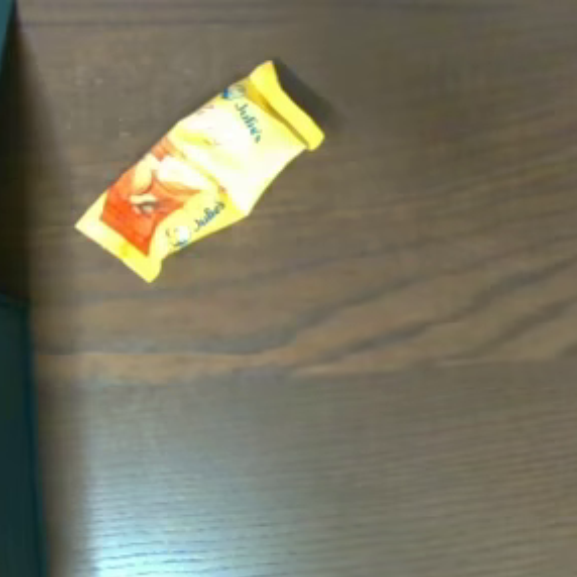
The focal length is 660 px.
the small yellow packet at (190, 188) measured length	4.5 inches.
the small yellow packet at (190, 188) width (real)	2.2 inches.
